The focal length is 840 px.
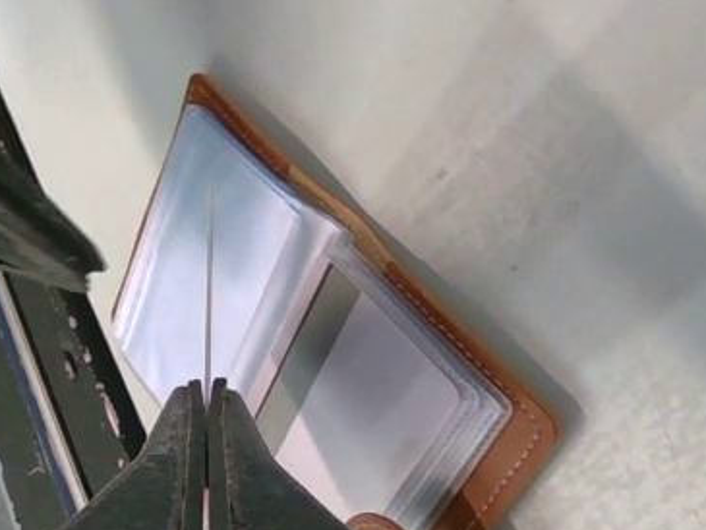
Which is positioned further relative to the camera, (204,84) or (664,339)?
(204,84)

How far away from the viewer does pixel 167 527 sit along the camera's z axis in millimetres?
82

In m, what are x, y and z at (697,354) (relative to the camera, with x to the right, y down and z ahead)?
(0.062, 0.017, 0.164)

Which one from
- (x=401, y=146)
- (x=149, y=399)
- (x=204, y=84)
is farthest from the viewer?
(x=149, y=399)

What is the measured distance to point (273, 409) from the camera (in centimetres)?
23.4

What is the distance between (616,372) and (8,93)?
0.308 m

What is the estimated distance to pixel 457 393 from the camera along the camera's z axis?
0.191 meters

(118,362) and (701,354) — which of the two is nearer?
(701,354)

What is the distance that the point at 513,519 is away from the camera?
193 mm

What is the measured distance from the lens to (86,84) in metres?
0.320

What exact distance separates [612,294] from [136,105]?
7.35 inches

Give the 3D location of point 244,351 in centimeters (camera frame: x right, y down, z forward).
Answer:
(-3.2, 2.5, 24.2)

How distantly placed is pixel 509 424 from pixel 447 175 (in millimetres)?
59

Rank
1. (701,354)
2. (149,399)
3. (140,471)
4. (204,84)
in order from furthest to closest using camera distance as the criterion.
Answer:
1. (149,399)
2. (204,84)
3. (701,354)
4. (140,471)

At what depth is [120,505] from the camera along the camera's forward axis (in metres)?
0.087

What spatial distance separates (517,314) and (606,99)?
48mm

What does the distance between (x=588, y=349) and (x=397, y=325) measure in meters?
0.043

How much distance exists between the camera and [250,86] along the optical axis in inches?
9.83

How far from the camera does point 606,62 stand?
0.174m

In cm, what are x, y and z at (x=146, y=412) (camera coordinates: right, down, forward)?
(-7.8, 5.6, 30.4)

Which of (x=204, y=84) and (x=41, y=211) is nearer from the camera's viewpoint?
(x=41, y=211)

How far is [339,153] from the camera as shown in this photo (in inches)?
8.87
